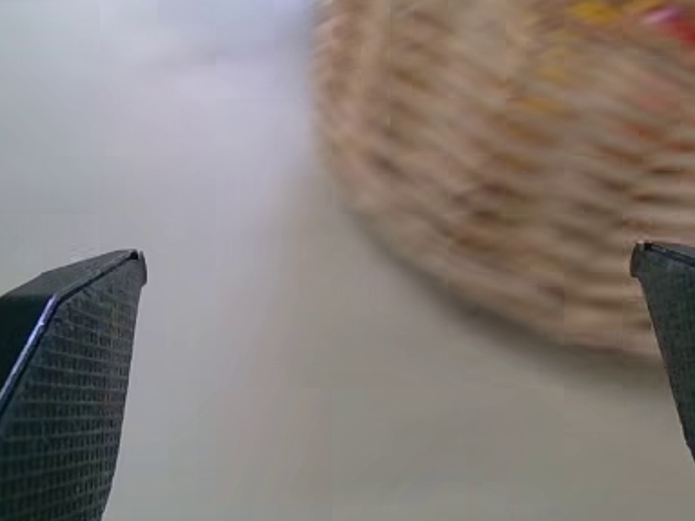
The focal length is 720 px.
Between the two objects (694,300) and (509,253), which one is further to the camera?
(509,253)

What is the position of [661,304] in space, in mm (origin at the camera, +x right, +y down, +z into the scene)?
(42, 6, 97)

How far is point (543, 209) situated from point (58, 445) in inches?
5.49

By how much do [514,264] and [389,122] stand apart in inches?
2.10

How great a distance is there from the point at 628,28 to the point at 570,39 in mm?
12

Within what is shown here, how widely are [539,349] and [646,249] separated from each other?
11.4 centimetres

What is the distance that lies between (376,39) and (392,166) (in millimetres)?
37

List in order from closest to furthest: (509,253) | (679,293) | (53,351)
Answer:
1. (53,351)
2. (679,293)
3. (509,253)

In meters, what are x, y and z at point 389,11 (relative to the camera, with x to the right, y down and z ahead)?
(0.011, -0.069, 0.195)

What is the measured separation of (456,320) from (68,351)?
153mm

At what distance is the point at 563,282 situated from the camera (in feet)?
0.625

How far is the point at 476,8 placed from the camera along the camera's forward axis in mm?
169

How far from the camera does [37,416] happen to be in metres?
0.065

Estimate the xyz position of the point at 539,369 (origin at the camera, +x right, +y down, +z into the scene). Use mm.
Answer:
(54, 31, 205)

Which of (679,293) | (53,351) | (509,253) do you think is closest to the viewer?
(53,351)

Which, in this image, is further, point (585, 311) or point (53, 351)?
point (585, 311)

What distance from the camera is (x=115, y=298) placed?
9.1cm

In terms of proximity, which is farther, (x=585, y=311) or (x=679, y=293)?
(x=585, y=311)

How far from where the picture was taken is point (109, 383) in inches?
3.40

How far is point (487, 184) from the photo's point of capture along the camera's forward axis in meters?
0.186

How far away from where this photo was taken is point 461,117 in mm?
183

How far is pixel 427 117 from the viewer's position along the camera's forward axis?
0.192 meters

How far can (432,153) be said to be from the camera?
0.195 meters
